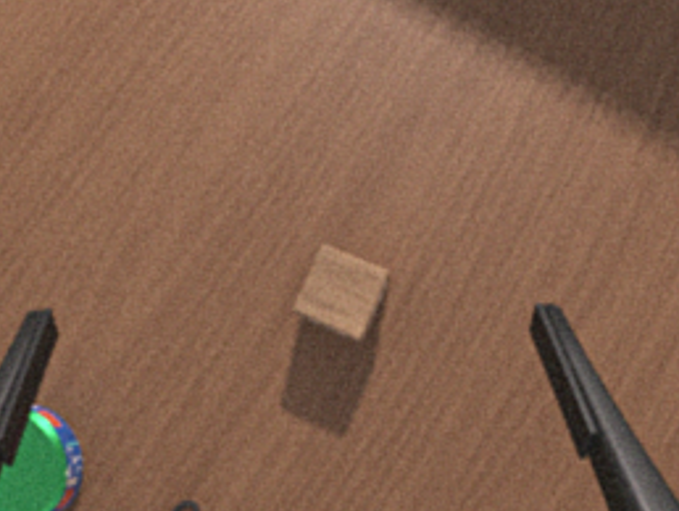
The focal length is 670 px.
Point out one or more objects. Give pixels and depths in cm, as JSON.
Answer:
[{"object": "can", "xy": [40, 470], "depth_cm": 41.9}, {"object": "cube", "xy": [340, 293], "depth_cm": 41.9}]

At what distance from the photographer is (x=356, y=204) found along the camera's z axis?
47.6cm

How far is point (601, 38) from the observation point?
1.599 feet

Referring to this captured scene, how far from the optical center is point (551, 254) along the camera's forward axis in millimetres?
461

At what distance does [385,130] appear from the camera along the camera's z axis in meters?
0.485

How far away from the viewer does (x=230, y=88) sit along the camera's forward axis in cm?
49.8

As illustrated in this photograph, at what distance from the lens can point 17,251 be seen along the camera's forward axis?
48.5 cm

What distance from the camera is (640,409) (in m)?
0.437
